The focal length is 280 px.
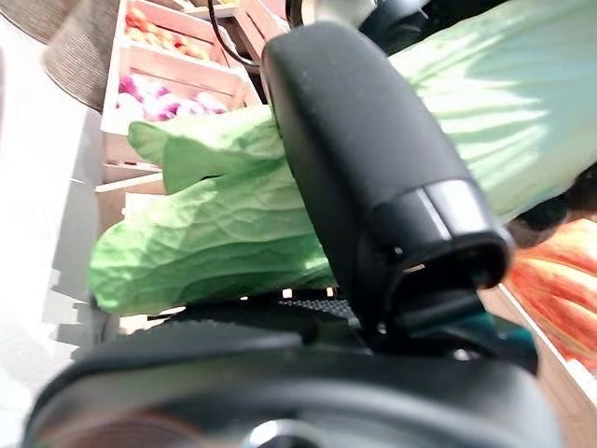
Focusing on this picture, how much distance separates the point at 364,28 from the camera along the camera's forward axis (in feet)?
0.581

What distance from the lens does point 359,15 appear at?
6.95 inches

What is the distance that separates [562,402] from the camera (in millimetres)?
290

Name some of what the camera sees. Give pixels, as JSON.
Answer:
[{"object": "leaves", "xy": [223, 224]}]

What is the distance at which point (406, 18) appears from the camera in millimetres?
167

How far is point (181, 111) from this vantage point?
0.791 metres
